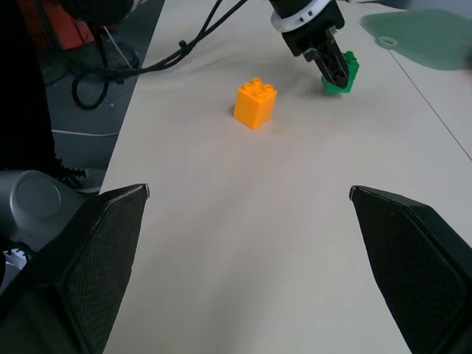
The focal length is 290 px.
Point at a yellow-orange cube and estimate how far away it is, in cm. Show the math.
Location: (256, 95)
Opposite edges: (248, 126), (261, 80)
Apparent span = √((261 − 248)² + (126 − 80)²) = 48 px
Physical span ≈ 4.9 cm
Distance = focal length × physical span ÷ apparent span = 290 × 4.9 ÷ 48 = 29.6 cm
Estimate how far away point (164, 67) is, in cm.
37.5
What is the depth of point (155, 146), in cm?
28.9
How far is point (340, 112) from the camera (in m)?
0.354
